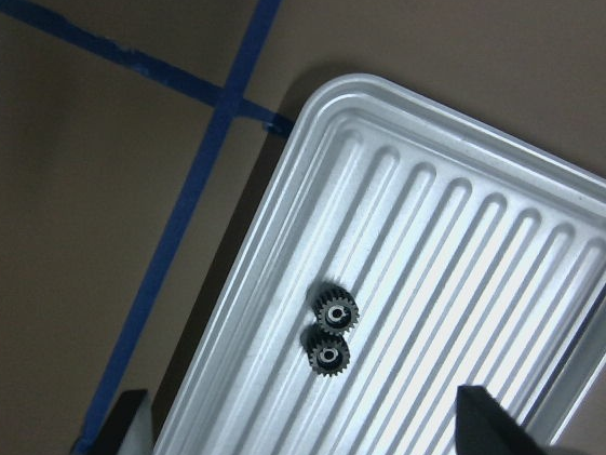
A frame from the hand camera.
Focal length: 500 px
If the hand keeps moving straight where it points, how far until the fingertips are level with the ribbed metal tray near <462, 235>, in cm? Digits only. 9.8
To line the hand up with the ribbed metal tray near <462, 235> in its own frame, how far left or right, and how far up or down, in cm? right 8.9 / up 4.1
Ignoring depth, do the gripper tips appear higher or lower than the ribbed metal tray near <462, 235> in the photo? lower
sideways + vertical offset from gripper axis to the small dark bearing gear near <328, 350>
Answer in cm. right 2.2 / down 2.0
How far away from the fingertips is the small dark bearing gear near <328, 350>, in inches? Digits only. 4.1
